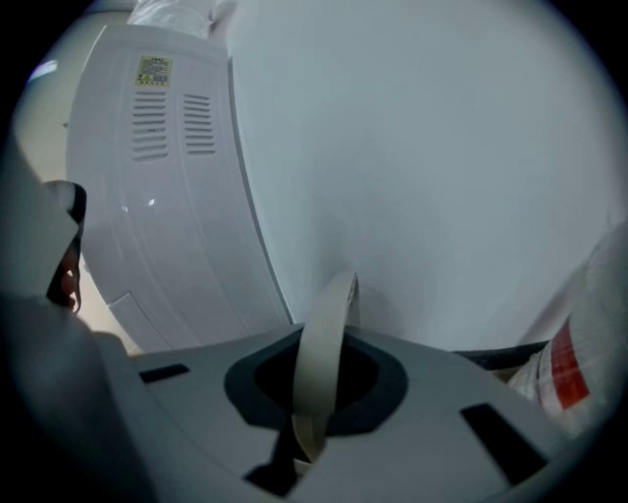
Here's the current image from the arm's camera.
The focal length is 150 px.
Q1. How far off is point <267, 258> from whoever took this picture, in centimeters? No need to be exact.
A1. 32

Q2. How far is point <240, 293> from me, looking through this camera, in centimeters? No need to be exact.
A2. 26

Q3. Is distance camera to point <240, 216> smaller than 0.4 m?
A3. yes

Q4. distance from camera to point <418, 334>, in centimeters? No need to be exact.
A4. 26

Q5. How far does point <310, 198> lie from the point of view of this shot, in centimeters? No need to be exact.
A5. 23

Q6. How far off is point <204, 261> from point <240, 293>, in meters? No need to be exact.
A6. 0.10

